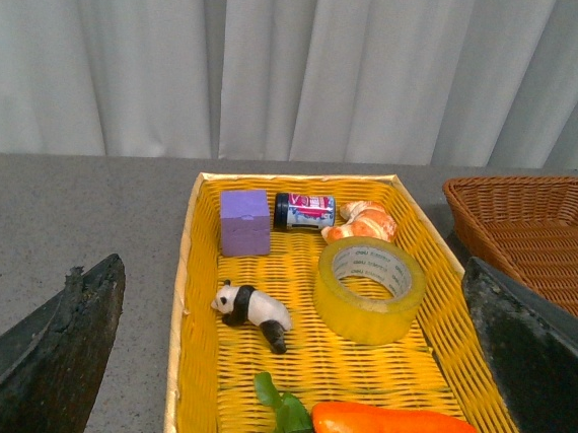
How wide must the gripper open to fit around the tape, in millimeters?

99

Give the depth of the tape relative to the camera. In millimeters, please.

384

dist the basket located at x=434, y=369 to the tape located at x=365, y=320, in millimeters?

81

